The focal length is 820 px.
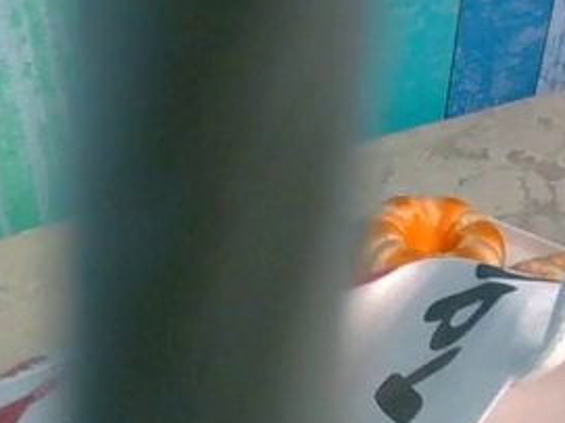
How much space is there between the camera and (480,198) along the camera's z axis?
0.578m

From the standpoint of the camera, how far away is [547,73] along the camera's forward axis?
721 mm

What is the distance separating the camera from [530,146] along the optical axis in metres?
0.636

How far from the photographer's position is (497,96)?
2.318 feet

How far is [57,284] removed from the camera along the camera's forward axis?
0.495m
